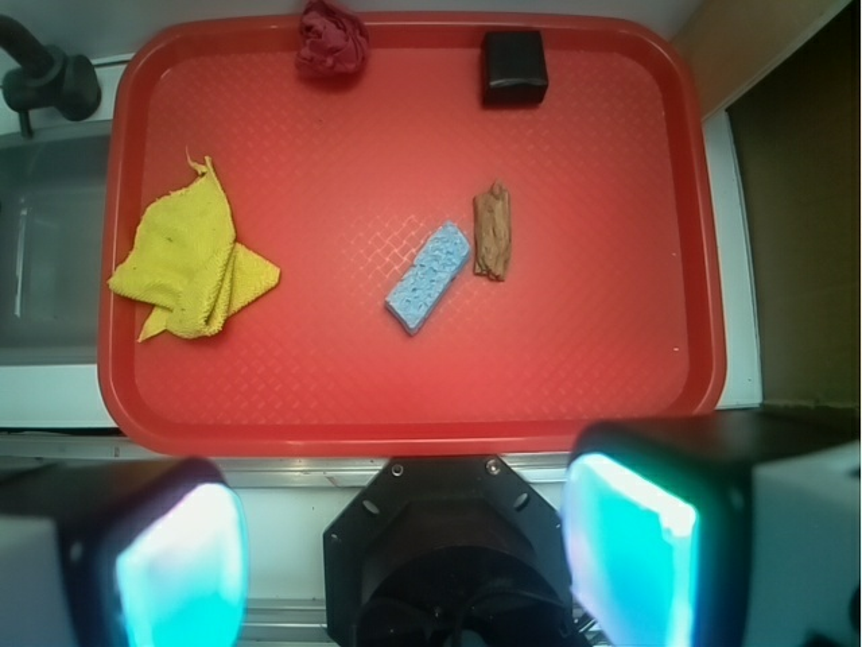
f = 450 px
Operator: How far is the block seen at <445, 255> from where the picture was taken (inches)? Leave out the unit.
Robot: 11.0
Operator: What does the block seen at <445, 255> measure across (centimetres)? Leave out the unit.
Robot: 2.6
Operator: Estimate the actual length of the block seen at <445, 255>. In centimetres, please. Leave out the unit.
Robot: 6.7
